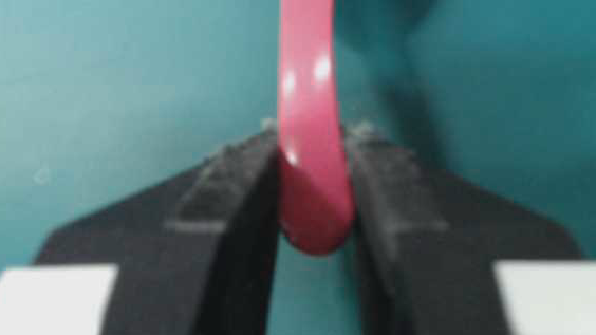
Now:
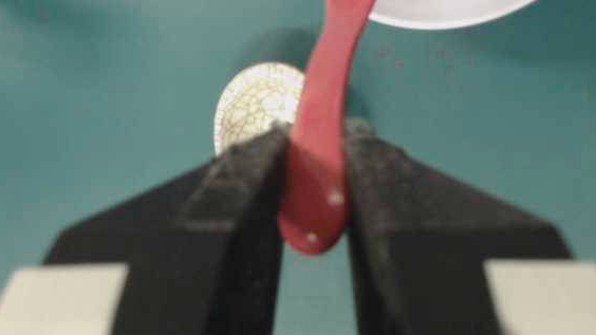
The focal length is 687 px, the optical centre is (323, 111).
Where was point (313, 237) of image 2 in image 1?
moved
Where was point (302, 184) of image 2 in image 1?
moved
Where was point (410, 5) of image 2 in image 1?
out of view
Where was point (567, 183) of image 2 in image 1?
out of view
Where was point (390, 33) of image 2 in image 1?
out of view
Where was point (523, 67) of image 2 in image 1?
out of view
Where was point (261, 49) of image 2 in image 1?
out of view
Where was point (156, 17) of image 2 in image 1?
out of view
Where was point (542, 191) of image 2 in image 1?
out of view
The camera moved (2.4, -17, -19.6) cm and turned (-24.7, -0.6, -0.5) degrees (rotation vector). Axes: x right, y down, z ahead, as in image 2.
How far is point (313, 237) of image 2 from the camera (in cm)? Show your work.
Same point in image 1: it moved, so can't triangulate
Depth ~ 13.7 cm
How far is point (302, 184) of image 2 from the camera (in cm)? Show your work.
Same point in image 1: it moved, so can't triangulate
Depth ~ 14.1 cm
